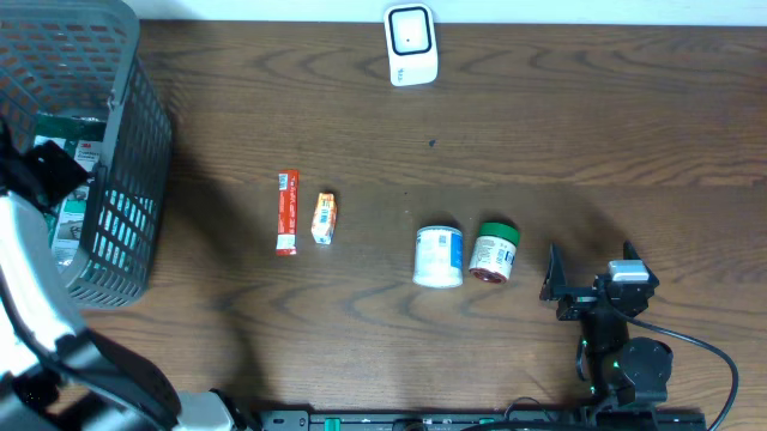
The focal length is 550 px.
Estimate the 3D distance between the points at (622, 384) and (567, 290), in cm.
13.2
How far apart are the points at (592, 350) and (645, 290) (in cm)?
11.0
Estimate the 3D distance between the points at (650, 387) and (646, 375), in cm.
1.3
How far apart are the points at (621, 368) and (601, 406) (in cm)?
8.2
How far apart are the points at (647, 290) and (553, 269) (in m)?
0.13
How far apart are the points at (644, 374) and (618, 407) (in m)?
0.07
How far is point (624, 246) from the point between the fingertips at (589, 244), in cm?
4.8
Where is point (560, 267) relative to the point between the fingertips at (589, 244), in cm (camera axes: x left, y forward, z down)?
5.3, -3.8, 2.8
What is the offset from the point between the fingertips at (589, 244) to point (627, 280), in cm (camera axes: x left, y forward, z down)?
-5.1, -0.7, 4.9
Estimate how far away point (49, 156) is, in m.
0.67
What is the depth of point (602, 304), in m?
0.69
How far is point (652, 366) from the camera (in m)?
0.59
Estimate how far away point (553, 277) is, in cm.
71.4
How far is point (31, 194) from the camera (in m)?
0.53
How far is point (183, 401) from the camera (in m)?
0.59
